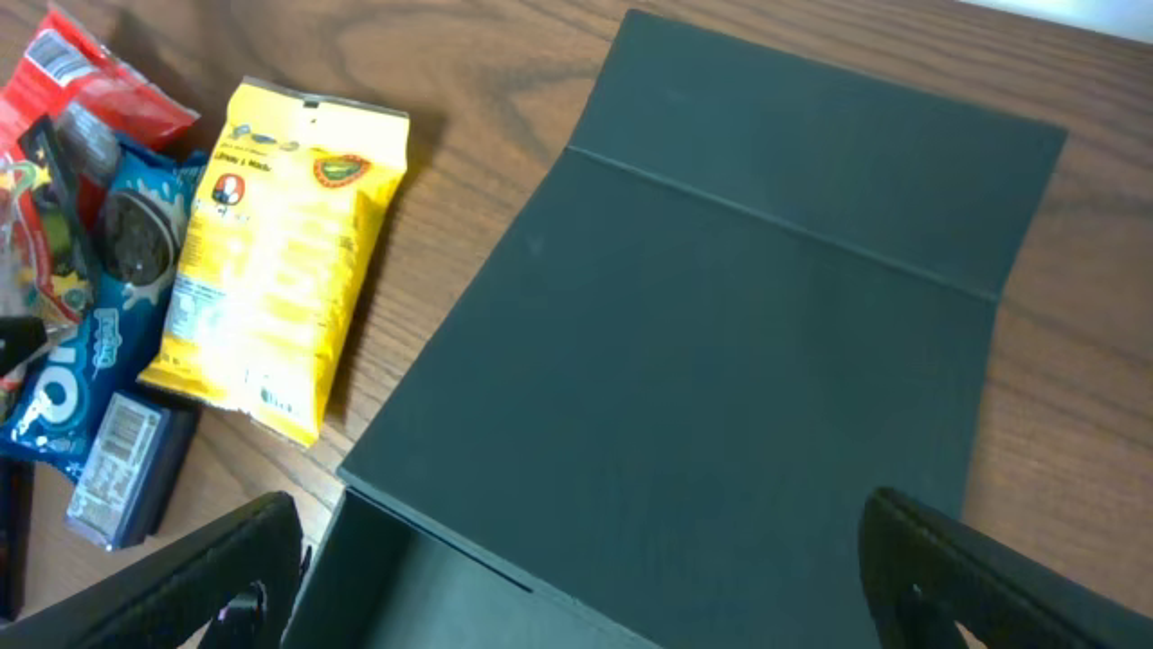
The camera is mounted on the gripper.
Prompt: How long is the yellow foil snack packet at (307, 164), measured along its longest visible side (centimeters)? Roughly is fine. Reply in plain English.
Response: The estimate for the length of the yellow foil snack packet at (307, 164) is 17 cm.

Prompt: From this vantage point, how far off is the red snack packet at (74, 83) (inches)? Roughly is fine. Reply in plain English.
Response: The red snack packet at (74, 83) lies at roughly 12 in from the camera.

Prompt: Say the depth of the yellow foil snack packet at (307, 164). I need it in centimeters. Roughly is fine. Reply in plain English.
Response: In this image, the depth of the yellow foil snack packet at (307, 164) is roughly 29 cm.

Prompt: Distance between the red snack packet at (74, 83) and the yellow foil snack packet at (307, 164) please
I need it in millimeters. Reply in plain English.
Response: Measured in 3D, the distance from the red snack packet at (74, 83) to the yellow foil snack packet at (307, 164) is 149 mm.

